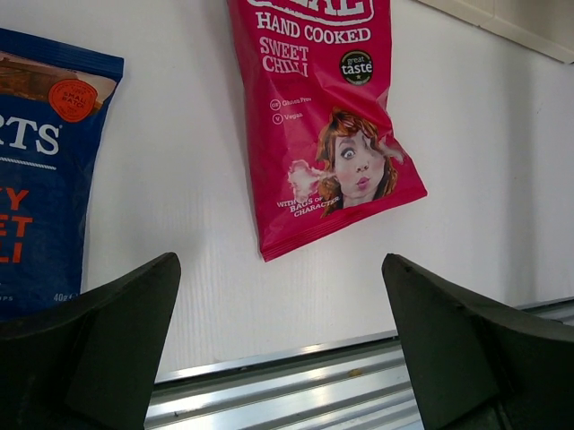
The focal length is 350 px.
The depth of the spot at (286, 49) is 10.9 in.
From the camera, the spot at (370, 177) is more distant than the spot at (115, 405) by 9.2 in.
Of the spot at (234, 117) and the spot at (96, 299), the one nearer the lens is the spot at (96, 299).
From the viewpoint of this photo, the spot at (119, 100) is 10.5 in away.
From the viewpoint of this photo, the spot at (181, 142) is 11.4 in away.
The direct distance between the spot at (96, 299) and the spot at (286, 49) works out to 9.7 in.
